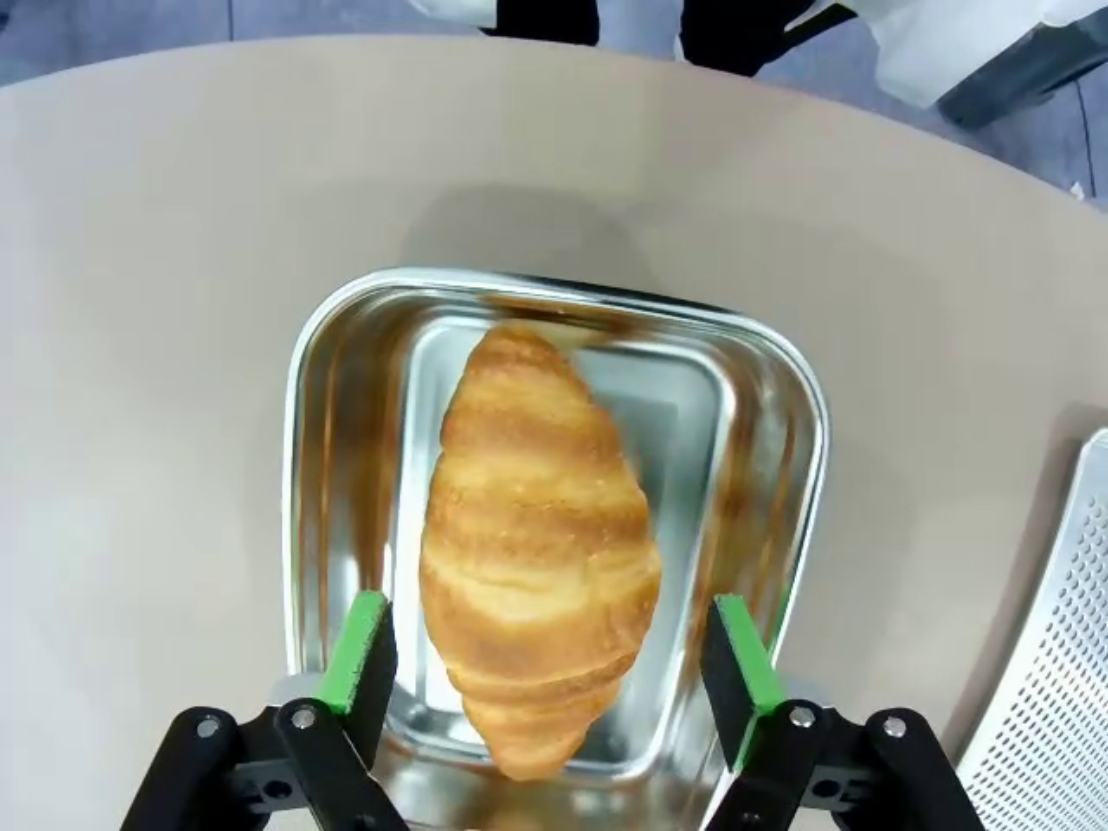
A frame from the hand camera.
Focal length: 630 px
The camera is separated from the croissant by 15.2 centimeters.
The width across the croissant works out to 6.4 centimeters.
